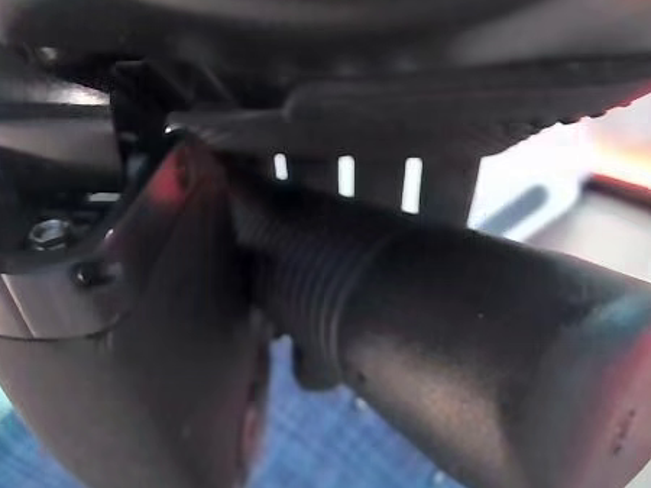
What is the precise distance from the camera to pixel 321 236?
8.4cm

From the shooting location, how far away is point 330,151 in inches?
3.01

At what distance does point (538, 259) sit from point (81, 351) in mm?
68

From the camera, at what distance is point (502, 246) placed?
69 mm

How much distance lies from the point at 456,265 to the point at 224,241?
4.1 centimetres

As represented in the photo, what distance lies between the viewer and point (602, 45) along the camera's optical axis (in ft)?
0.181

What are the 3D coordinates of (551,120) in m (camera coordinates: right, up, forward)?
(0.033, 0.017, 0.065)

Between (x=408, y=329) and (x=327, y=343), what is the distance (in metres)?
0.017

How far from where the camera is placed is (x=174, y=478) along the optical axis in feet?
0.252

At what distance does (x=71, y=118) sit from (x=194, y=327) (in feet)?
0.116

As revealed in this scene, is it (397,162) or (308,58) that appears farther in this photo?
(397,162)

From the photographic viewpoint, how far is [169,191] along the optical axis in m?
0.067

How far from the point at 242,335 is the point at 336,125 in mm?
45

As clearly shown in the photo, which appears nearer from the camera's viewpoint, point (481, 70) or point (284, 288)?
point (481, 70)

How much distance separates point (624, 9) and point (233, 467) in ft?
0.317

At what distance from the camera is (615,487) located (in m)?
0.061

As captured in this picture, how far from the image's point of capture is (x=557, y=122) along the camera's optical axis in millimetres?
66

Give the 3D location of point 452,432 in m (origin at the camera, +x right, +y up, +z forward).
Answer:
(0.019, -0.027, 0.061)

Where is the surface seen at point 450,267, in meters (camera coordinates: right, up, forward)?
(0.020, -0.004, 0.068)

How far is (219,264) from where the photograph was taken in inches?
3.10
